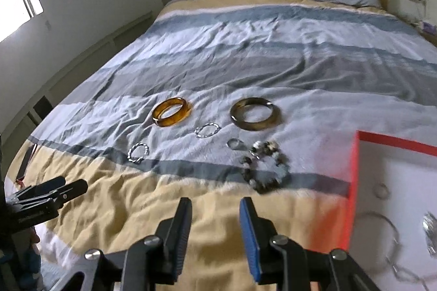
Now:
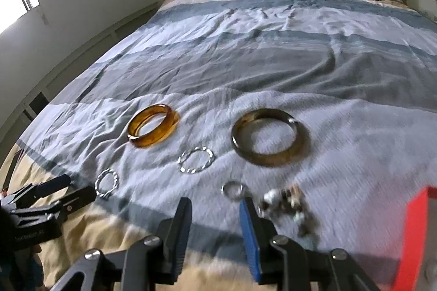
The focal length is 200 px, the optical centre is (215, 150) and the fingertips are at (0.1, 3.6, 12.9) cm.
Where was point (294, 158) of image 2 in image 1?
[271, 125]
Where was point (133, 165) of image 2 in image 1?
[160, 137]
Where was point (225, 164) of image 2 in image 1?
[227, 130]
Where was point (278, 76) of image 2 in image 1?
[261, 76]
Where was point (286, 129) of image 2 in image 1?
[265, 109]
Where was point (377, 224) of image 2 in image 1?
[329, 159]
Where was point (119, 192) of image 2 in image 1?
[150, 156]
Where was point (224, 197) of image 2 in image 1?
[228, 147]
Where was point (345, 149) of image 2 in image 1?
[305, 119]
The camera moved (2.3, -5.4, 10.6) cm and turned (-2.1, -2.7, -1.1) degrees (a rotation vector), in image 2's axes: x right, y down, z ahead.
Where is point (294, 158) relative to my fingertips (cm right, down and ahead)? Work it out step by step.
Match in image 1: (271, 125)
Lens distortion: small
Without the rotation = (271, 125) rotated by (2.1, 2.7, 1.1) degrees = (282, 118)
Disparity in y = 118 - 158 = -40 px
Pixels from centre = 118 - 150 = -32 px
Depth = (focal length * move down - pixels from centre * move ahead) / disparity = (200 * (-5.4) - (-32) * 10.6) / (-40) = (-1080 - (-339.2)) / (-40) = -740.8 / (-40) = 18.5 cm
Right of the camera ≈ 7.7 cm
Down from the camera ≈ 0.8 cm
From the fingertips = (right, down, depth) - fingertips = (7.7, 0.8, 18.5) - (0.1, 3.6, 12.9) = (7.6, -2.8, 5.6) cm
Between the fingers? no
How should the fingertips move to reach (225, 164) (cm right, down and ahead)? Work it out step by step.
Match in image 1: (227, 130)
Lens distortion: small
Without the rotation = (227, 130) rotated by (2.1, 2.7, 1.1) degrees = (237, 123)
Disparity in y = 123 - 164 = -41 px
Pixels from centre = 123 - 150 = -27 px
Depth = (focal length * move down - pixels from centre * move ahead) / disparity = (200 * (-5.4) - (-27) * 10.6) / (-41) = (-1080 - (-286.2)) / (-41) = -793.8 / (-41) = 19.4 cm
Right of the camera = (x - centre x) * depth / focal length = (225 - 215) * 19.4 / 200 = 1.0 cm
Down from the camera = (y - centre y) * depth / focal length = (164 - 150) * 19.4 / 200 = 1.4 cm
From the fingertips = (right, down, depth) - fingertips = (1.0, 1.4, 19.4) - (0.1, 3.6, 12.9) = (0.9, -2.2, 6.5) cm
Between the fingers? no
